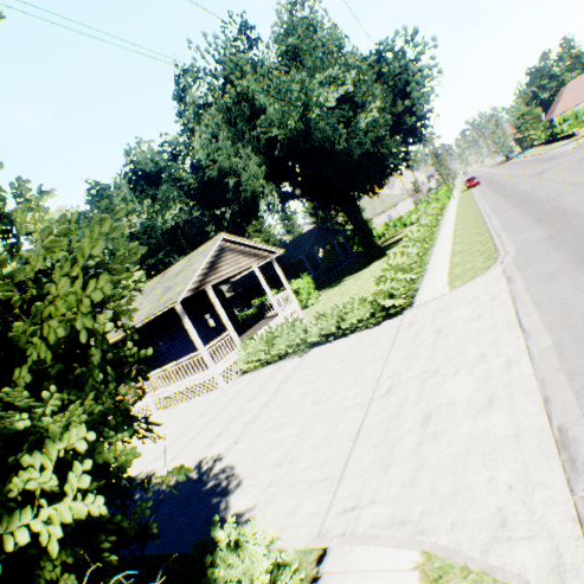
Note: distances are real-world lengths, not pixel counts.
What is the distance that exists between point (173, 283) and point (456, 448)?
15395 mm

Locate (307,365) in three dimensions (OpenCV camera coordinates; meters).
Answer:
(0.51, 2.70, 14.05)

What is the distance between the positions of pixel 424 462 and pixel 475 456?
72 cm

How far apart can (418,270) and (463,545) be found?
14943 mm

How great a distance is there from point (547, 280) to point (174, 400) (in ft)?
57.2

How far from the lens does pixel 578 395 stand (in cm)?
577

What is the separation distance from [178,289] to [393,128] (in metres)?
23.6

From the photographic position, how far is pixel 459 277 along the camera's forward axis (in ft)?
48.3

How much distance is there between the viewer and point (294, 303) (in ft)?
81.7

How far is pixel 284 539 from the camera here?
577 cm

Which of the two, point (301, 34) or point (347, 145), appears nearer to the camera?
point (347, 145)

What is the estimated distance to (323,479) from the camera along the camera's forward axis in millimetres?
6779

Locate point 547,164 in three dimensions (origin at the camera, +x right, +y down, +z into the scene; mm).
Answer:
(23760, -11991, 37775)

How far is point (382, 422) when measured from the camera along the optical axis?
7.64m

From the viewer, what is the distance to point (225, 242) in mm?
21401

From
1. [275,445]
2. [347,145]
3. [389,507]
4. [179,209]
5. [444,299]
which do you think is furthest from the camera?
[179,209]

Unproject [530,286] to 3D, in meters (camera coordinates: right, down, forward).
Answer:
(6.26, -0.16, 10.64)

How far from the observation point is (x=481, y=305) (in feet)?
36.2

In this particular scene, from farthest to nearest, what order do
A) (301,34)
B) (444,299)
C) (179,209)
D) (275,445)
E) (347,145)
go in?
(179,209) > (301,34) > (347,145) > (444,299) > (275,445)

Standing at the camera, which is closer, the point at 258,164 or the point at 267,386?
the point at 267,386

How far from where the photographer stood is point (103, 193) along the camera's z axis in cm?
4977

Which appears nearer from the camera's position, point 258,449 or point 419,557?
point 419,557

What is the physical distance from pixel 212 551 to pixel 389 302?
10.9 meters
